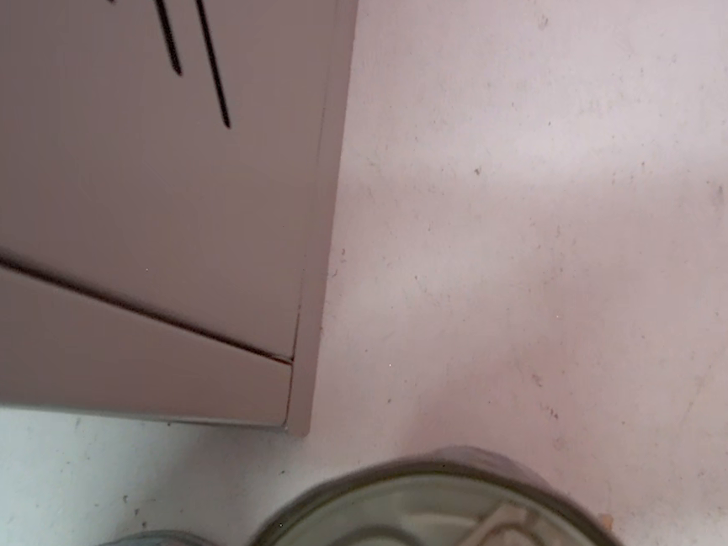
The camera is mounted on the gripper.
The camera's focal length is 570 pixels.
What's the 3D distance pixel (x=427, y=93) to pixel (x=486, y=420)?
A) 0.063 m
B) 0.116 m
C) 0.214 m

B

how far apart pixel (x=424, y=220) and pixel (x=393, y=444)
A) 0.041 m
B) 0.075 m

B

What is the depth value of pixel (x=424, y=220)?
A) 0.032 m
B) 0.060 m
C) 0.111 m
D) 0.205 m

D

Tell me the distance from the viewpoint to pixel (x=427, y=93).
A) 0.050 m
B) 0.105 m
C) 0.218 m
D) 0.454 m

C

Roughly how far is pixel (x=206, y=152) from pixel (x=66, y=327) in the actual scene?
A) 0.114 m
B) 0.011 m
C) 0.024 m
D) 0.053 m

D

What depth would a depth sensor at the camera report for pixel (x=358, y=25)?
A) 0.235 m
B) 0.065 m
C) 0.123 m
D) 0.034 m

A

